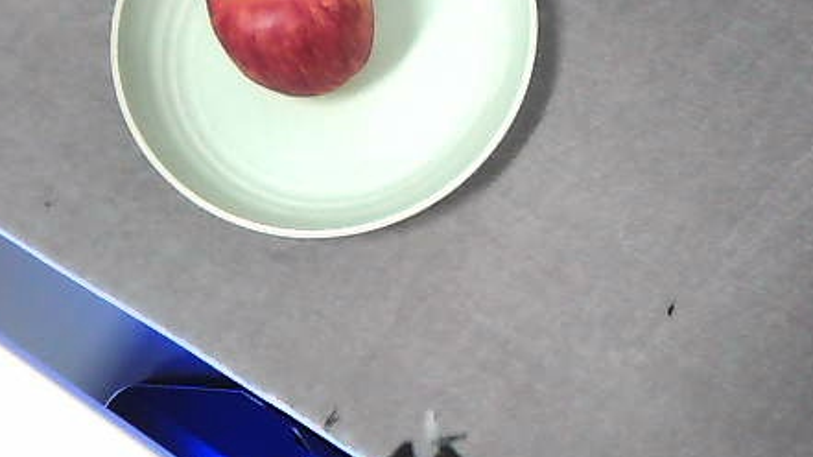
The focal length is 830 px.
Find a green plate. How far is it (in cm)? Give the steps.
Pixel: (358, 159)
Edge pixels: (111, 51), (533, 51)
Span in pixels = 533 - 111 = 422 px
Real span ≈ 19.6 cm
Distance = focal length × real span / span in pixels = 830 × 19.6 / 422 = 38.5 cm
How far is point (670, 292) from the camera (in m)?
0.379
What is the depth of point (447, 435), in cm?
37.0
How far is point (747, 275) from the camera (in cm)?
37.7
